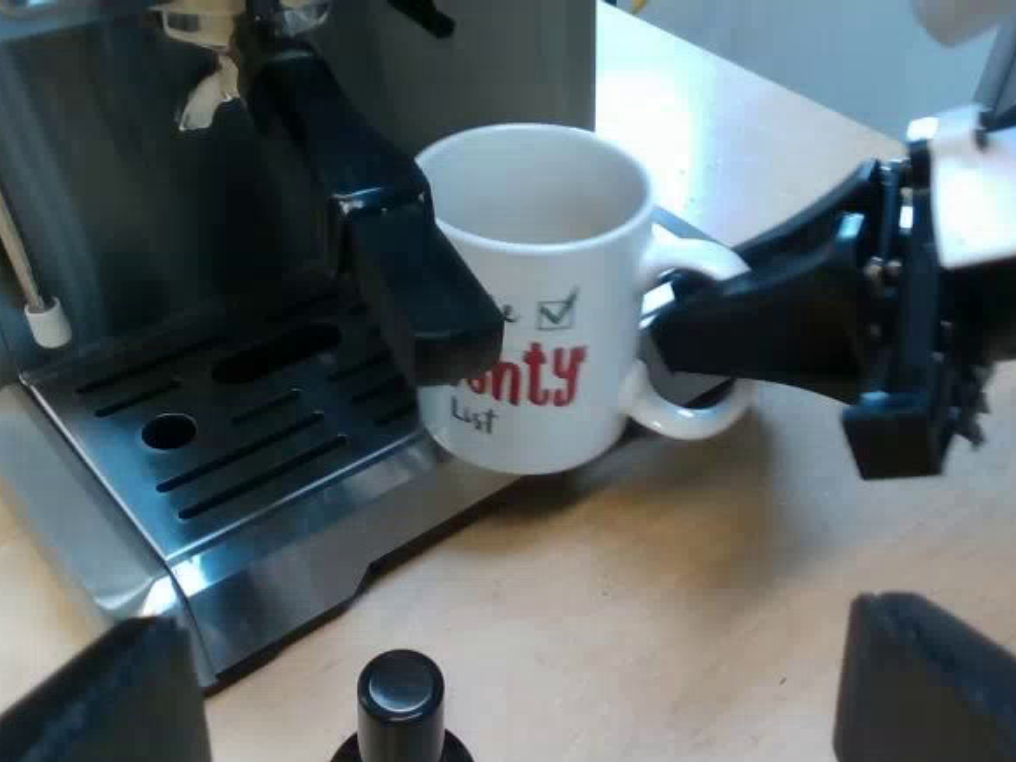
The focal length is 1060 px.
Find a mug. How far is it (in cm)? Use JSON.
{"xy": [531, 263], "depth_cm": 30.9}
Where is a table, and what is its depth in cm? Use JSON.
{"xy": [671, 596], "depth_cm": 41.1}
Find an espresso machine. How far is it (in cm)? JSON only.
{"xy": [111, 176], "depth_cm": 37.0}
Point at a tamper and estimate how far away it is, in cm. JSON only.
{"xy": [400, 727], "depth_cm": 29.0}
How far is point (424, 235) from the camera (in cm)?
23.5
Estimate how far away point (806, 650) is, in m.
0.40
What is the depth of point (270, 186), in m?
0.42
